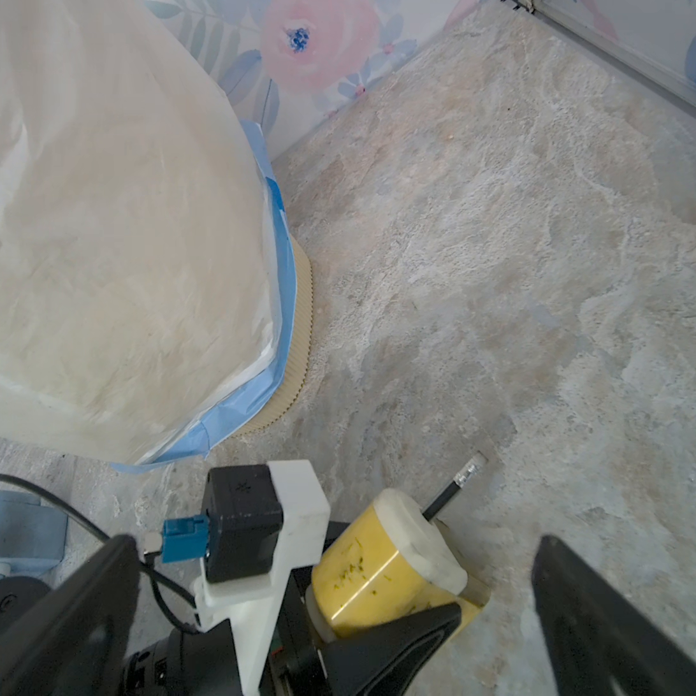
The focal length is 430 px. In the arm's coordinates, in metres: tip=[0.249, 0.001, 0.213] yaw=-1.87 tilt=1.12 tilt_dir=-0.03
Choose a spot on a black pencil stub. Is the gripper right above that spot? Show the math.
Black pencil stub: at (452, 487)
Spot straight below the gripper: (518, 595)
Error right in the image ≈ -0.024 m
Error up in the image ≈ 0.053 m
Image right, in the arm's axes = (cos(yaw), sin(yaw)) = (cos(-1.87), sin(-1.87)) = (-0.295, -0.956)
Image up, in the arm's axes = (-sin(yaw), cos(yaw)) = (0.956, -0.295)
Move = error right × image right + error up × image up = -0.024 × (-0.295, -0.956) + 0.053 × (0.956, -0.295) = (0.058, 0.007) m
Target = tip + move = (0.249, 0.001) + (0.058, 0.007) = (0.307, 0.008) m
Length of the move = √(0.058² + 0.007²) = 0.058 m
Lined up (within 0.02 m)? 0.058 ≥ 0.02, so no
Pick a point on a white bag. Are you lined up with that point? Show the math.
White bag: at (22, 229)
Spot straight below the gripper: (518, 595)
Error right in the image ≈ -0.133 m
Error up in the image ≈ 0.118 m
Image right, in the arm's axes = (cos(yaw), sin(yaw)) = (cos(-1.87), sin(-1.87)) = (-0.295, -0.956)
Image up, in the arm's axes = (-sin(yaw), cos(yaw)) = (0.956, -0.295)
Move = error right × image right + error up × image up = -0.133 × (-0.295, -0.956) + 0.118 × (0.956, -0.295) = (0.152, 0.092) m
Target = tip + move = (0.249, 0.001) + (0.152, 0.092) = (0.401, 0.093) m
Length of the move = √(0.152² + 0.092²) = 0.178 m
Lined up (within 0.02 m)? 0.178 ≥ 0.02, so no
